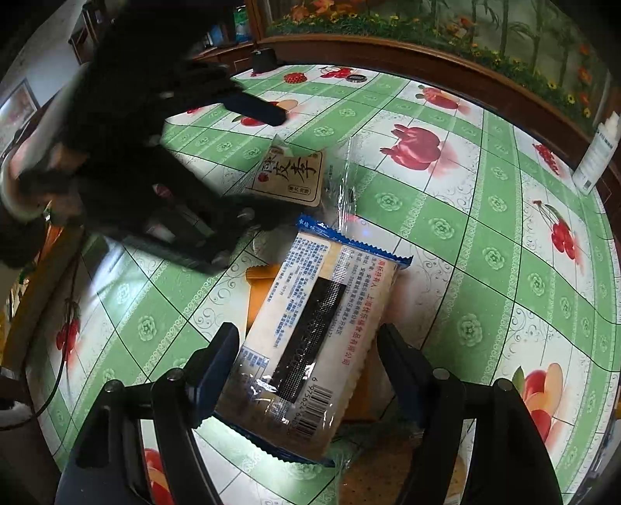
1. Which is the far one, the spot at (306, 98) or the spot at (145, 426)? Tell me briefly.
Looks like the spot at (306, 98).
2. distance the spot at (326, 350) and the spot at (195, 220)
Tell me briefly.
Roughly 0.080 m in a straight line.
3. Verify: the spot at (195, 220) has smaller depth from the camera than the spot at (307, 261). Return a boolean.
True
